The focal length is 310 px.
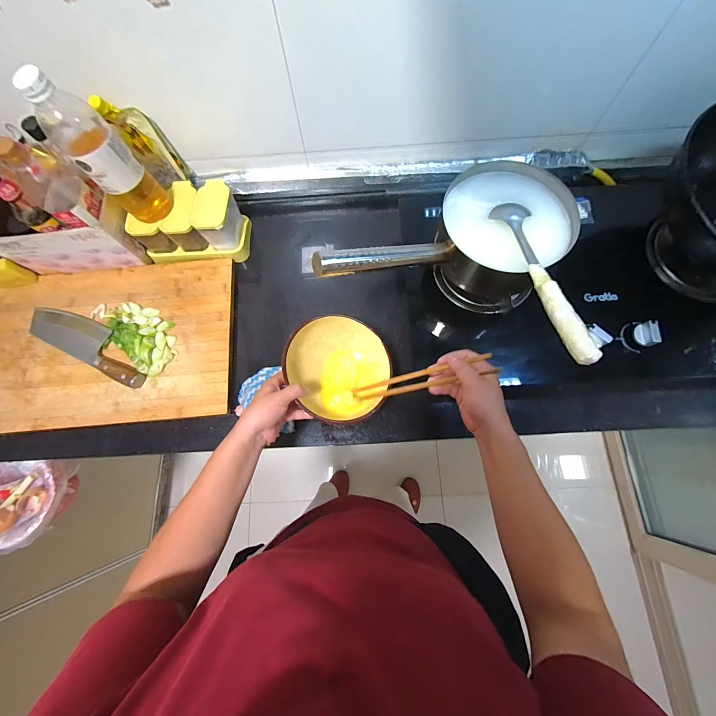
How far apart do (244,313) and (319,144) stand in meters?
0.377

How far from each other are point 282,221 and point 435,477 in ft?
3.438

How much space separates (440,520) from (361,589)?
107.6 cm

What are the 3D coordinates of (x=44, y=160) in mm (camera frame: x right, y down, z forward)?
(-546, -344, 547)

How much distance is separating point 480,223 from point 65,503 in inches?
39.01

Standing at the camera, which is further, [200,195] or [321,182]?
[321,182]

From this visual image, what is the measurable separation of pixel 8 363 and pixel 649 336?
1.163 meters

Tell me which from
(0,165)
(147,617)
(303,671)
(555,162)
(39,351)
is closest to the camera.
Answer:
(303,671)

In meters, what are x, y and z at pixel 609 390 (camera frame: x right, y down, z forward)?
(0.482, 0.063, 0.602)

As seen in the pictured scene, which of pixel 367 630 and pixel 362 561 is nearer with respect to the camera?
pixel 367 630

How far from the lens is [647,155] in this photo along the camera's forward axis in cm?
67.7

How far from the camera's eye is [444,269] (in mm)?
578

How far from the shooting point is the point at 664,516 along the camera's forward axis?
40.92 inches

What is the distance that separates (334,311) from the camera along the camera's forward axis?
0.653 m

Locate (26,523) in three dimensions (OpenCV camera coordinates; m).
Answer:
(-0.647, 0.323, 0.613)

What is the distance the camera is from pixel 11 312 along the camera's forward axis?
63.3cm

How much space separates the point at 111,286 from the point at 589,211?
3.183 ft

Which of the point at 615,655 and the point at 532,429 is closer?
the point at 615,655

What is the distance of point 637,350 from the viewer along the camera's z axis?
0.540 metres

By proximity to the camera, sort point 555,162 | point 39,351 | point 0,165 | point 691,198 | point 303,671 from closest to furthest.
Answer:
point 303,671
point 691,198
point 0,165
point 39,351
point 555,162

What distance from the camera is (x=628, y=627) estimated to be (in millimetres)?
1151

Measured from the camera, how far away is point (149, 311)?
24.74 inches

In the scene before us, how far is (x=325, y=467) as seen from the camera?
1227 mm
